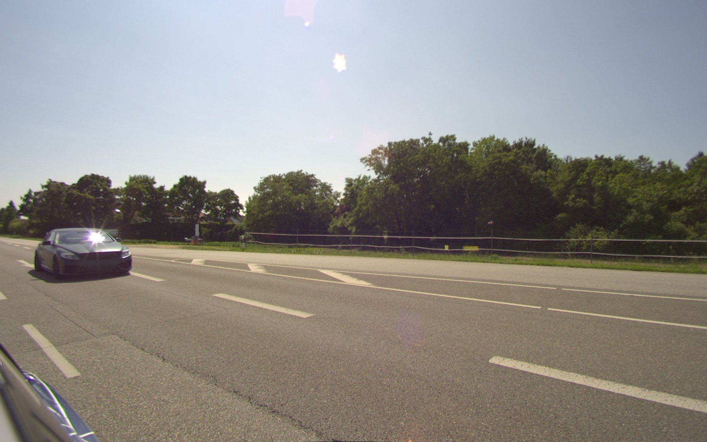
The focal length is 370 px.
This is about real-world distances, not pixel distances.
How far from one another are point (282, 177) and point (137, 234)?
3366cm

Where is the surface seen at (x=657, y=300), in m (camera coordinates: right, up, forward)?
(5.62, -1.42, 6.66)

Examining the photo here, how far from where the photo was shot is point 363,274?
1086 cm

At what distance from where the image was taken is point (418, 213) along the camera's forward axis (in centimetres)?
4939

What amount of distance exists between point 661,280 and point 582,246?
31.4 metres

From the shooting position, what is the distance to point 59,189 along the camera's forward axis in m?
66.5

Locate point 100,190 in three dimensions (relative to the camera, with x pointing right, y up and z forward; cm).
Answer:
(-4758, 537, 7053)

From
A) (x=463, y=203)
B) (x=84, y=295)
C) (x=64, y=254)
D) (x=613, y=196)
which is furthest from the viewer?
(x=463, y=203)

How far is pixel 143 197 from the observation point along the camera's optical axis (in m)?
76.4

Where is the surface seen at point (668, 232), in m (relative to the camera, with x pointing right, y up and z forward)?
(29.33, -1.13, 33.63)

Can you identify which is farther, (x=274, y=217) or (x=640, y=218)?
(x=274, y=217)

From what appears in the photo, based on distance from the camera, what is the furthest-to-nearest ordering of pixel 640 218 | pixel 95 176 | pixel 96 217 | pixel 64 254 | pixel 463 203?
pixel 95 176
pixel 96 217
pixel 463 203
pixel 640 218
pixel 64 254

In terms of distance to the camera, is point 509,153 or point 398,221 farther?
point 398,221

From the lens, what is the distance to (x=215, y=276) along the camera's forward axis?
10996mm

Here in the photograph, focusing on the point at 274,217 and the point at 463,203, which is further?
the point at 274,217

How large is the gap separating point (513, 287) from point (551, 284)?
100 centimetres

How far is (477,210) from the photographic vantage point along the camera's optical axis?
46675 mm

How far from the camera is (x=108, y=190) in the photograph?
235 feet

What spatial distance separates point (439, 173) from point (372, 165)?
9394 millimetres

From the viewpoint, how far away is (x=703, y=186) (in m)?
41.3

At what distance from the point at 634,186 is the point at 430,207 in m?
23.8

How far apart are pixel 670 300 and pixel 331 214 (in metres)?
69.6

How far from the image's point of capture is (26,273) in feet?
39.5
